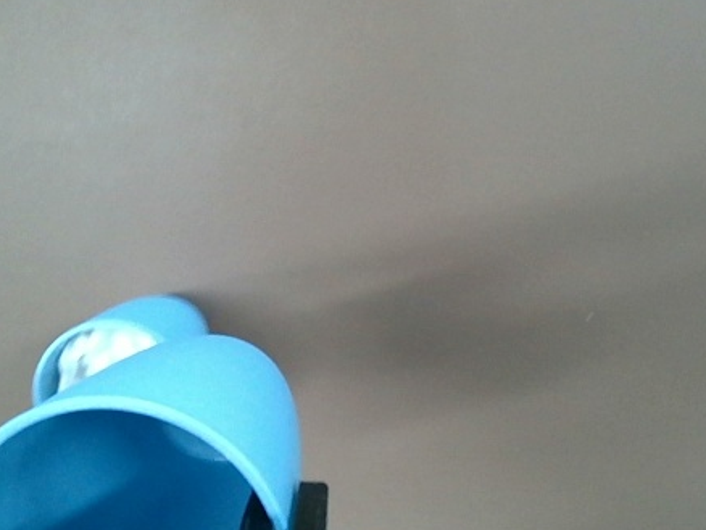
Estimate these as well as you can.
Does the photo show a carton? Nope.
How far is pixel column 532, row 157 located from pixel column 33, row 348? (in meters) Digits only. 0.342
